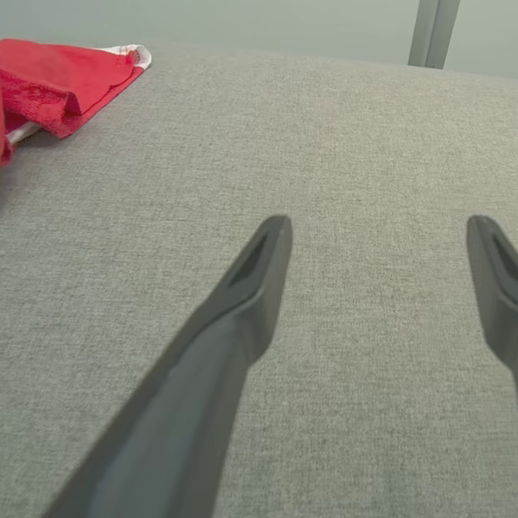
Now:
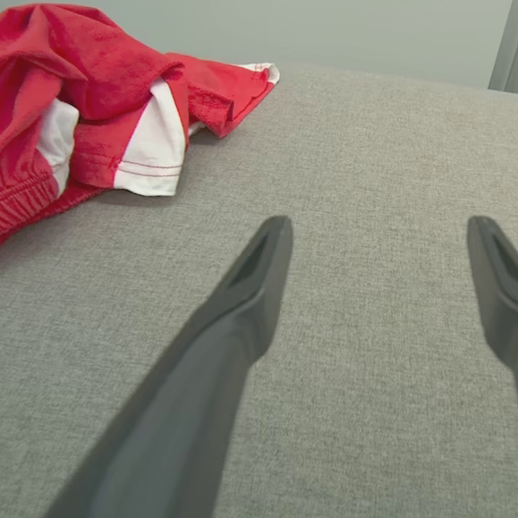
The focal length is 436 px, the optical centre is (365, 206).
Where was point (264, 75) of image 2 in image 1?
[130, 59]
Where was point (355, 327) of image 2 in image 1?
hidden
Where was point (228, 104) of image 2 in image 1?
[65, 97]
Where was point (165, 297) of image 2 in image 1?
out of view
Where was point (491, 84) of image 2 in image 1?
[411, 59]
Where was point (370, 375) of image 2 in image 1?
hidden
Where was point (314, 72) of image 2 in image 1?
[198, 53]
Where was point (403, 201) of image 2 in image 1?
[277, 200]
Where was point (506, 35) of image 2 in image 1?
[422, 5]
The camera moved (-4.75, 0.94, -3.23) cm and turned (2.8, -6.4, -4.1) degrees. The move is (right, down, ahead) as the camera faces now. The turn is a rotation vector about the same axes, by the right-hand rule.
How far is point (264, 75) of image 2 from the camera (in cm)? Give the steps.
Same point in image 1: (130, 59)
Lens distortion: small
Without the rotation = (130, 59) rotated by (-2.8, 6.4, 4.1) degrees = (202, 75)
Parallax in x = 202 − 264 = -62 px
Pixels from centre = 202 − 365 = -163 px
Depth = (focal length × move right − pixels from centre × move ahead) ÷ parallax = (436 × (-4.75) − (-163) × (-3.23)) ÷ (-62) = (-2071 − 526.49) ÷ (-62) = -2597.49 ÷ (-62) = 41.9 cm
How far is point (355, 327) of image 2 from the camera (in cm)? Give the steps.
Same point in image 1: hidden, so can't triangulate
Depth by eye ≈ 21.4 cm
